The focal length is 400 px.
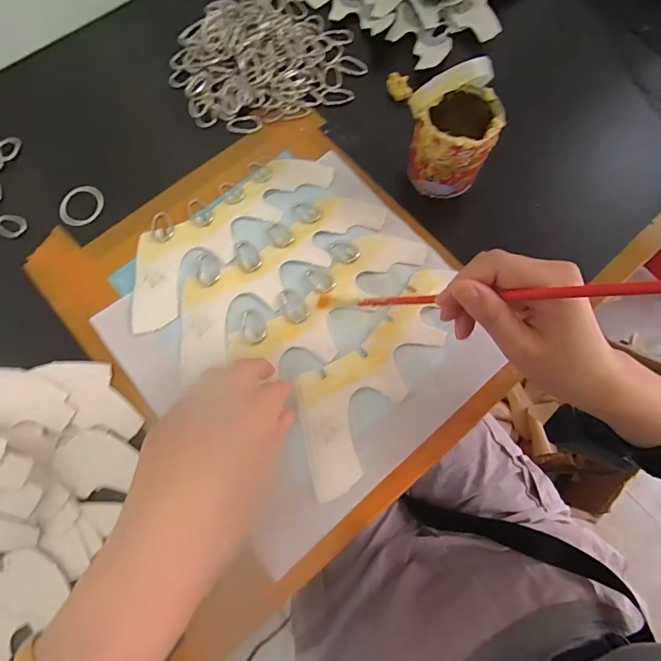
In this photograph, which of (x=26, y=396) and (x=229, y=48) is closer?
(x=26, y=396)

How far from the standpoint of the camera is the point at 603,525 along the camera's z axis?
3.471 feet

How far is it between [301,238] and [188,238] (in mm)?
105

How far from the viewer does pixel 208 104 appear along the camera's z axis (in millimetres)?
416

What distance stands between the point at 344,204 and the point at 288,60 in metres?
0.186

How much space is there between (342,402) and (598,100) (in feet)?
1.607

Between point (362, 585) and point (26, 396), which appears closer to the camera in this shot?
point (26, 396)

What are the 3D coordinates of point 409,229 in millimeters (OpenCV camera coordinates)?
(73, -94, 368)

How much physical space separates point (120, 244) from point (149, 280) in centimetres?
5.1

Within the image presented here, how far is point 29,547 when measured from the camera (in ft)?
0.915

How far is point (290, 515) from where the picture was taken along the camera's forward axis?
0.295 meters

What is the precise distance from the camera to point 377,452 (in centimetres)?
30.7

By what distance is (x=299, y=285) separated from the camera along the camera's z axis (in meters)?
0.353

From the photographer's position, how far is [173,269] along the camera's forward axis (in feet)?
1.180

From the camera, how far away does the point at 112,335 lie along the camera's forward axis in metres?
0.339

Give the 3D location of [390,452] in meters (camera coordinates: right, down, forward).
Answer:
(0.046, 0.094, 0.306)

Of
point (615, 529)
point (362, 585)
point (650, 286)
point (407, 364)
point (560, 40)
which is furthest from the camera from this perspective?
point (615, 529)

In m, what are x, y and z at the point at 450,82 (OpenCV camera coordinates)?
(0.095, -0.196, 0.315)

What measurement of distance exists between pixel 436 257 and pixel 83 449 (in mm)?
330

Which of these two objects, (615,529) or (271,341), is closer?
(271,341)

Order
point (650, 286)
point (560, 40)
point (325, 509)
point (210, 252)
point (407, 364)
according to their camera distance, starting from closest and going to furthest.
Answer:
point (650, 286) → point (325, 509) → point (407, 364) → point (210, 252) → point (560, 40)

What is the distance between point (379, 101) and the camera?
42.3 cm

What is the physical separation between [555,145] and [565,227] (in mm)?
118
